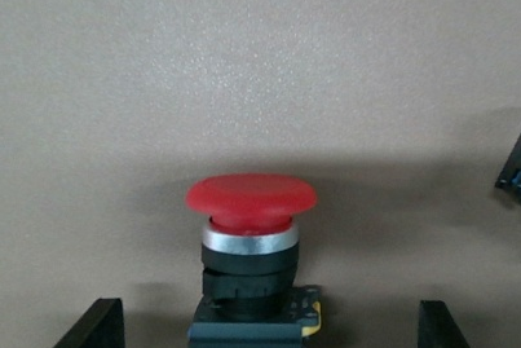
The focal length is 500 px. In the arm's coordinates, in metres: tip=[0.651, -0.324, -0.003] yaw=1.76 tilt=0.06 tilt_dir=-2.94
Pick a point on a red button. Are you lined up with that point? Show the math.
Red button: pixel (248, 252)
Where the gripper would land: (272, 311)
Error right in the picture ≈ -0.005 m
Error up in the picture ≈ 0.025 m
Picture right, in the arm's axes = (cos(yaw), sin(yaw)) = (cos(1.76), sin(1.76)) = (-0.188, 0.982)
Picture up, in the arm's axes = (-sin(yaw), cos(yaw)) = (-0.982, -0.188)
Move = error right × picture right + error up × picture up = -0.005 × (-0.188, 0.982) + 0.025 × (-0.982, -0.188) = (-0.024, -0.010) m
New position = tip + move = (0.651, -0.324) + (-0.024, -0.010) = (0.627, -0.334) m
Length of the move = √((-0.024)² + (-0.010)²) = 0.026 m
Lined up (within 0.02 m)? 0.026 ≥ 0.02, so no
